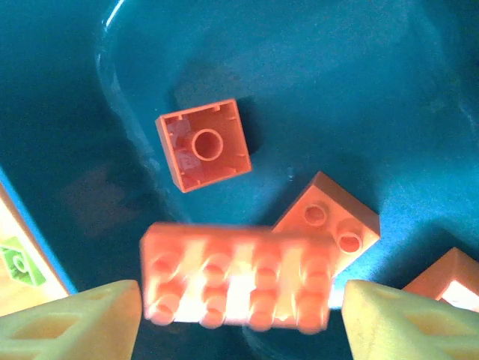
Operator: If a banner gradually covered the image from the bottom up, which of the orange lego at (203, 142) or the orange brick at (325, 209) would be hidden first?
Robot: the orange brick
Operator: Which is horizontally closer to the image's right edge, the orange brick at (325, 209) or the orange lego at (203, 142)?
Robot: the orange brick
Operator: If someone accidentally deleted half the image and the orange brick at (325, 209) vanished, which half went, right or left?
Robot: right
